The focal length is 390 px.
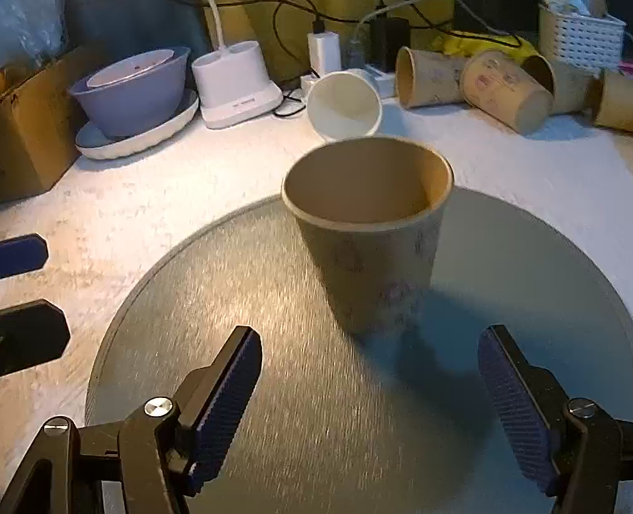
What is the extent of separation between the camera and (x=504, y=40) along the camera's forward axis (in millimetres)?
384

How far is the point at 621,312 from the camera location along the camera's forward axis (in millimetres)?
170

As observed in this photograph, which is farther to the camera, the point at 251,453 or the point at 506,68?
the point at 506,68

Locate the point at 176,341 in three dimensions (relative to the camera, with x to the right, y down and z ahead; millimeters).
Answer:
(-83, 50, 213)

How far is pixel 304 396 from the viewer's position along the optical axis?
0.178 metres

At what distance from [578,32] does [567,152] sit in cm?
18.0

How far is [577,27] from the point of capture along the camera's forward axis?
0.314 metres

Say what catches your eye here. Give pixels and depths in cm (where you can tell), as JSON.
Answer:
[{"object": "cardboard box", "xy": [13, 133]}, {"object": "white cup", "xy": [345, 114], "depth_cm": 35.0}, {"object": "mat", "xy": [313, 445], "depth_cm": 15.9}, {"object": "purple bowl", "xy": [132, 95], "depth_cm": 36.9}]

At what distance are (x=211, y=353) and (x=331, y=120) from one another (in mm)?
249

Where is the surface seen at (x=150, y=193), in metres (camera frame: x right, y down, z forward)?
(-0.161, -0.057, 0.342)

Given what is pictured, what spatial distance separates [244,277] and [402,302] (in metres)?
0.111

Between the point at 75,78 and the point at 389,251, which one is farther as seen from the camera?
the point at 75,78

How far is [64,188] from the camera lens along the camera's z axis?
1.247 ft

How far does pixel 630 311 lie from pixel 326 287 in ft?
0.592

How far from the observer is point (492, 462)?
5.35 inches

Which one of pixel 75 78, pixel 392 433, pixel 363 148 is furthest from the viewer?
pixel 75 78

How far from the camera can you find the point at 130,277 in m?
0.261

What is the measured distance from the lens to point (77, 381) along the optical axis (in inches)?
7.87
